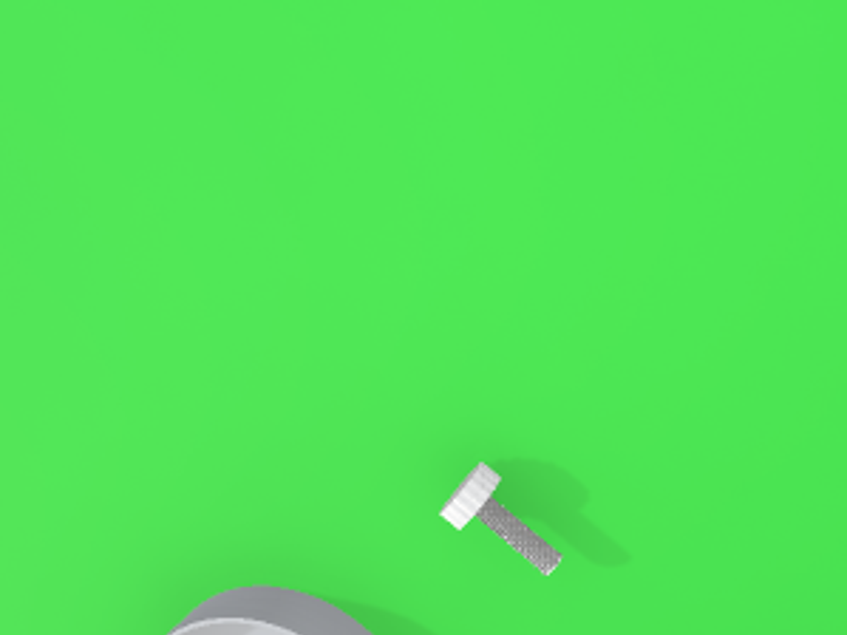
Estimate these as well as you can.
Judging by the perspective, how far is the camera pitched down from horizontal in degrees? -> 65 deg
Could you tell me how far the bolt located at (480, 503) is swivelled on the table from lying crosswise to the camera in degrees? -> 36 deg
